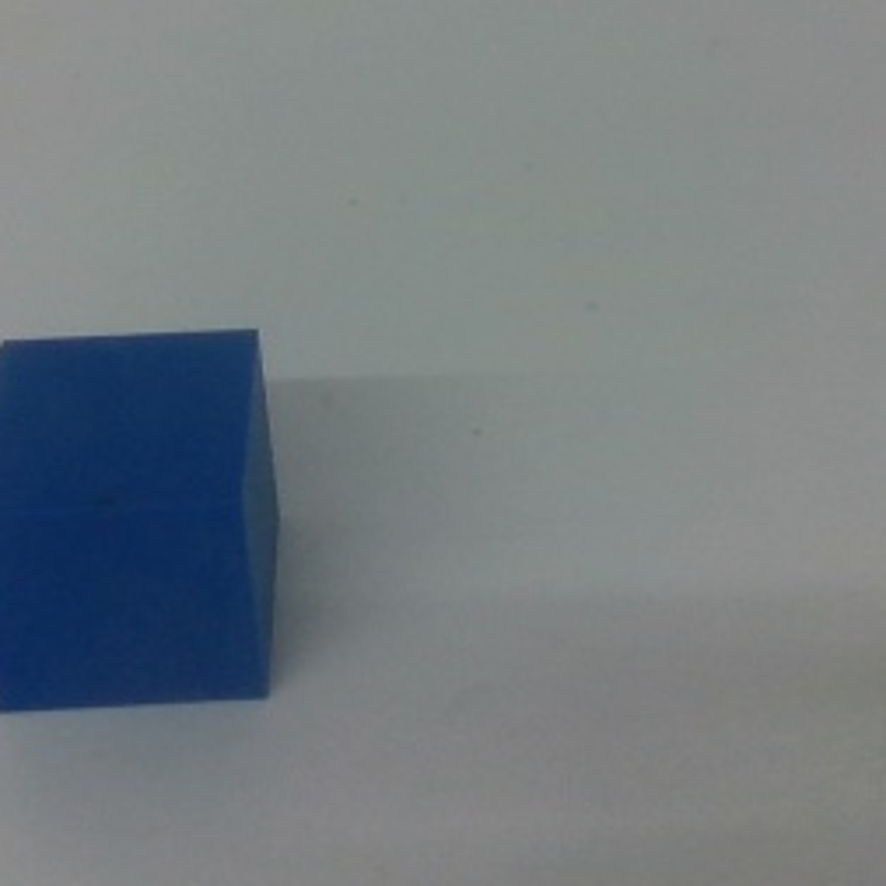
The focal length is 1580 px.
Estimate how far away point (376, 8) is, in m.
0.547
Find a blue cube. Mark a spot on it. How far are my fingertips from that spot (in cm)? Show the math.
Where the fingertips would meet: at (467, 666), depth ≈ 11.9 cm
Blue cube: at (117, 485), depth ≈ 27.1 cm
Forward = object depth - fingertip depth = 27.1 - 11.9 = 15.2 cm
Right of the fingertips ≈ -5.5 cm
Down from the fingertips ≈ 0.8 cm
Straight-line distance = √(forward² + right² + down²) = √(15.2² + (-5.5)² + 0.8²) = 16.2 cm
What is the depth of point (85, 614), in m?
0.281
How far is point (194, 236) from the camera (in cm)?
43.2
